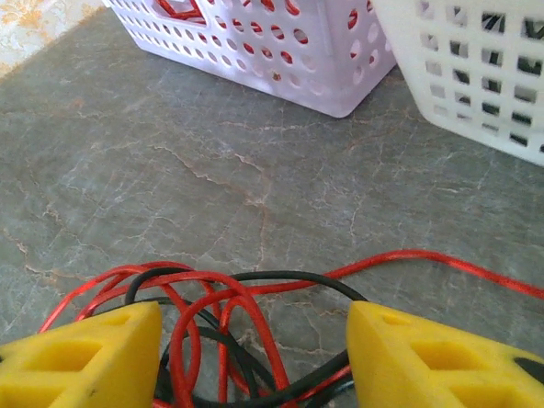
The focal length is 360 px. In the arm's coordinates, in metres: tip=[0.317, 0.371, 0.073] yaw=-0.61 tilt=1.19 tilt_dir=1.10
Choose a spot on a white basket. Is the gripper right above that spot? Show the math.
White basket: at (326, 73)
Where the gripper would land: (300, 368)
Gap right in the picture ≈ 0.032 m
Gap up in the picture ≈ 0.119 m
Picture right, in the arm's axes = (cos(yaw), sin(yaw)) = (cos(-0.61), sin(-0.61)) = (0.820, -0.573)
Picture up, in the arm's axes = (-sin(yaw), cos(yaw)) = (0.573, 0.820)
Move = gap right × picture right + gap up × picture up = 0.032 × (0.820, -0.573) + 0.119 × (0.573, 0.820) = (0.094, 0.079) m
New position = tip + move = (0.317, 0.371) + (0.094, 0.079) = (0.411, 0.450) m
Distance to move = √(0.094² + 0.079²) = 0.123 m
Lined up (within 0.02 m)? 0.123 ≥ 0.02, so no
